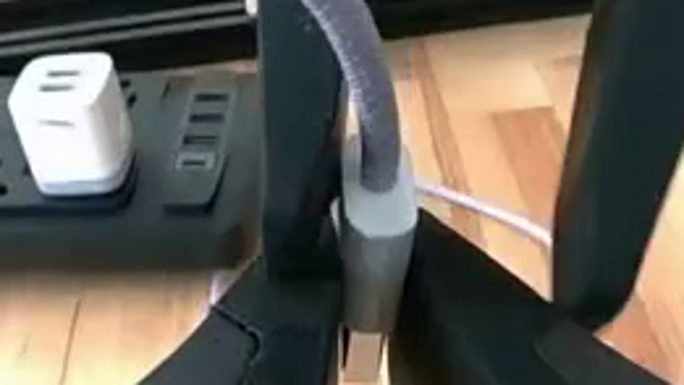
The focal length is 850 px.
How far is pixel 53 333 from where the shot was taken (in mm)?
303

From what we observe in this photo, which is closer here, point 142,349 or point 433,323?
point 433,323

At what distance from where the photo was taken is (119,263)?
1.015 ft

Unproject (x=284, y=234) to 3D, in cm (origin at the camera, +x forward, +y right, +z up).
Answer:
(9.1, -0.6, -0.4)

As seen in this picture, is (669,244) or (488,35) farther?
(488,35)

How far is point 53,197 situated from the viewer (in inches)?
11.96

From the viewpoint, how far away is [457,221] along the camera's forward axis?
32.3 cm

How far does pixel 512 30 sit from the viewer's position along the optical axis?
1.321ft

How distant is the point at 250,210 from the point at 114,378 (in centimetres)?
7.4

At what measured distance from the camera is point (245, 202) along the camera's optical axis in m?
0.308

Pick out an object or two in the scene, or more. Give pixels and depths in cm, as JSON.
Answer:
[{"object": "white charger", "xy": [69, 121], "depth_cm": 28.2}]

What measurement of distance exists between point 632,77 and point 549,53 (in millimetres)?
311

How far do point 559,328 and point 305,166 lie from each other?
0.105 feet

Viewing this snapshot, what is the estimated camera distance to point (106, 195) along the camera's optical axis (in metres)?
0.304

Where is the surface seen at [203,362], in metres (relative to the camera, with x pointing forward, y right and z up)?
(0.065, -0.011, -0.013)

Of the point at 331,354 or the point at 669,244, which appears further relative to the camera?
the point at 669,244

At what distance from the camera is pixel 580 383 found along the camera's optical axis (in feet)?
0.213
